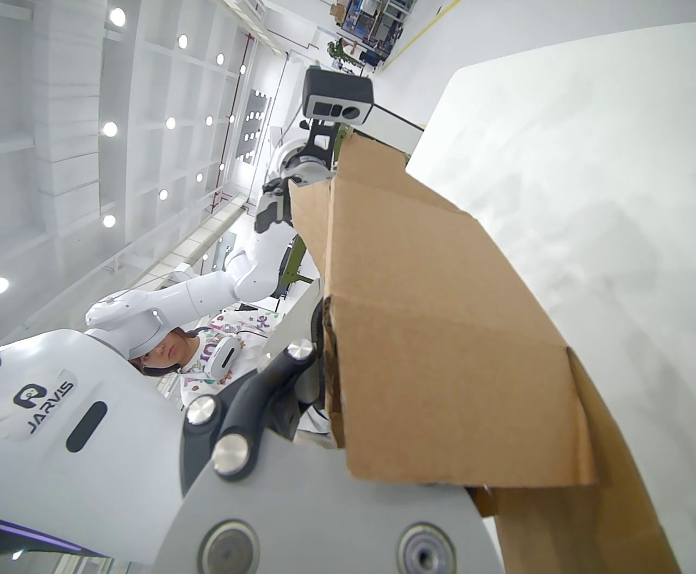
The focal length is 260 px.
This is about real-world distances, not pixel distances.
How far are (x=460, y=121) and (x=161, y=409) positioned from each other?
696mm

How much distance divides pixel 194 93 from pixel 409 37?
393.5 cm

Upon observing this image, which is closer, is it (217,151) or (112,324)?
(112,324)

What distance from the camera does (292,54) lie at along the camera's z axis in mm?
4665

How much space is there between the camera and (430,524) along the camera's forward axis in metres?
0.045

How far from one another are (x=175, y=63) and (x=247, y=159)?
6.837ft

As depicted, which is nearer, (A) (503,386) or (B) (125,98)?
(A) (503,386)

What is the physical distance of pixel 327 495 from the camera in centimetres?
5.1

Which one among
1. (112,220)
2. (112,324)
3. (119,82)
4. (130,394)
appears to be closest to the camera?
(130,394)

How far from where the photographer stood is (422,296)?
72mm

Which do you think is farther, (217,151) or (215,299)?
(217,151)

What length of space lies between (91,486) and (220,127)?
6.749 meters

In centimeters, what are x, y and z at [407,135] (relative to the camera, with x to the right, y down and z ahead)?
(32.0, -68.9, 129.4)

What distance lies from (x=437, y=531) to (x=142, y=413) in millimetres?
499

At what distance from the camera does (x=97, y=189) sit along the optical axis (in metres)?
3.869

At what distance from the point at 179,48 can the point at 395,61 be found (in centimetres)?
340.7

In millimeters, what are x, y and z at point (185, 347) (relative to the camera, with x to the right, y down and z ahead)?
(-529, 253, 842)

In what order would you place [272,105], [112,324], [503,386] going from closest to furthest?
[503,386]
[112,324]
[272,105]

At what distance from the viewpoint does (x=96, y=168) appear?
373.4cm

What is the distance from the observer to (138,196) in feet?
14.587

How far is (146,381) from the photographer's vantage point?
424mm

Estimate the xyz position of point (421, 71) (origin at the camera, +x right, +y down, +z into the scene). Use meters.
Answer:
(0.667, -1.717, 2.155)

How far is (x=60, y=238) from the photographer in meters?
3.496
